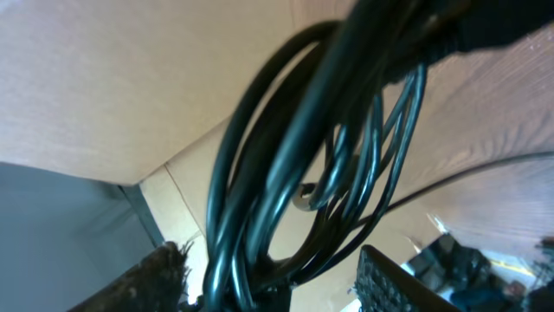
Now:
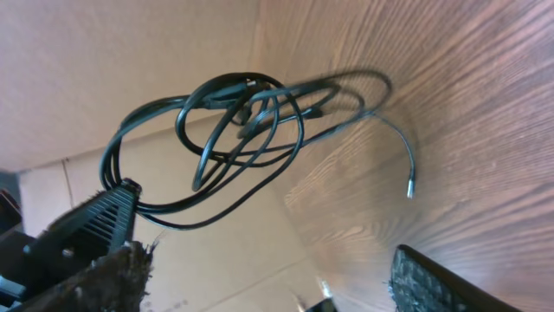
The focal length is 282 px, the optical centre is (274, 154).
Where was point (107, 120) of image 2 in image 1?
[185, 119]
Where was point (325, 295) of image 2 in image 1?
[442, 230]
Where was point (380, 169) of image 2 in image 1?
[478, 77]
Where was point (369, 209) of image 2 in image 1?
[473, 128]
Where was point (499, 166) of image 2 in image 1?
out of view
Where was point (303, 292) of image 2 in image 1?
[415, 232]
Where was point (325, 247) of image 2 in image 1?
[429, 182]
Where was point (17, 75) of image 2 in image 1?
[107, 104]
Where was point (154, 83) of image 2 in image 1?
[212, 71]
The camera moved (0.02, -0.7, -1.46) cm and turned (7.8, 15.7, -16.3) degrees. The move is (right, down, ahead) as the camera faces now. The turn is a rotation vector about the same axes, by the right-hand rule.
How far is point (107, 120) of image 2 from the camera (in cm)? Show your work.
Same point in image 1: (185, 119)
Lens distortion: small
With the camera's turn undone = (185, 119) rotated by (-7.8, -15.7, 16.3) degrees = (103, 117)
Parallax in x = 103 − 107 = -4 px, too small to triangulate
Estimated depth ≈ 80.1 cm
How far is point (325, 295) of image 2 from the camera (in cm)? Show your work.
Same point in image 1: (442, 230)
Lens distortion: small
With the camera's turn undone = (442, 230) rotated by (-7.8, -15.7, 16.3) degrees = (326, 294)
Parallax in x = 326 − 325 = 1 px, too small to triangulate
Estimated depth ≈ 96.8 cm
